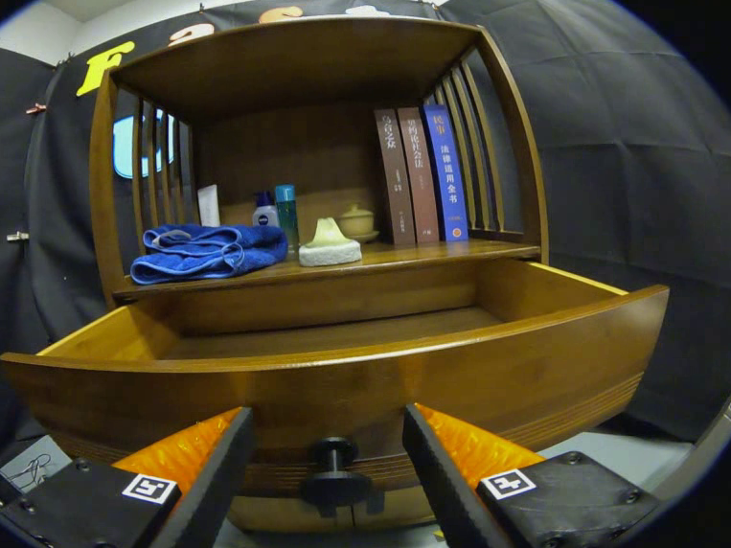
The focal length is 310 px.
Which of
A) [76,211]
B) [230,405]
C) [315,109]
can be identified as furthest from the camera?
[76,211]

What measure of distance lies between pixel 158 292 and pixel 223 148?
0.47 m

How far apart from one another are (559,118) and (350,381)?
1.08 meters

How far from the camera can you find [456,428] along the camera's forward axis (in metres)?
0.11

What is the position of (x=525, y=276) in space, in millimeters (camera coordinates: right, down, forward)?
(197, 1, 351)

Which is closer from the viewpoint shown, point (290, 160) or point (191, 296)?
point (191, 296)

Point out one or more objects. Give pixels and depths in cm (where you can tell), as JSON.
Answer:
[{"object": "drawer", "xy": [341, 380], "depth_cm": 13.4}, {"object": "countertop", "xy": [437, 256], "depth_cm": 34.6}, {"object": "knob", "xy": [333, 478]}]

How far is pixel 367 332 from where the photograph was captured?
0.42 metres

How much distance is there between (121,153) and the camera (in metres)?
0.77

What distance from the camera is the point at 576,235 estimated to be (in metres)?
0.79

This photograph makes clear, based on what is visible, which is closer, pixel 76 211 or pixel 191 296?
pixel 191 296

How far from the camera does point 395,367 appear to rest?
0.14 metres

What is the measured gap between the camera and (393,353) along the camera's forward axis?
5.35 inches

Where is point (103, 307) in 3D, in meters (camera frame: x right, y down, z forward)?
(-0.993, 0.135, 0.887)

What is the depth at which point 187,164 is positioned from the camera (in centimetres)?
55.8

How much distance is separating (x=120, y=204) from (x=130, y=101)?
0.50m

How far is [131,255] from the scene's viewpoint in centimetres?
86.2

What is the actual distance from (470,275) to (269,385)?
0.40m
